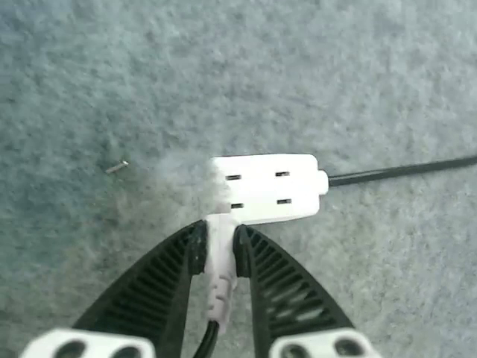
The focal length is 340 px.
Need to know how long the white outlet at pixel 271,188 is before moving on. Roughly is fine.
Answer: 2 in
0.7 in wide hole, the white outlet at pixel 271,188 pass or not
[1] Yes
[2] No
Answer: 2
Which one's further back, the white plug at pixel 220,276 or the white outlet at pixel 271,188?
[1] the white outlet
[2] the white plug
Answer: 1
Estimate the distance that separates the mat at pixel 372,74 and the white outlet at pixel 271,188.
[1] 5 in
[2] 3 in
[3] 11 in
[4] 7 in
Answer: 2
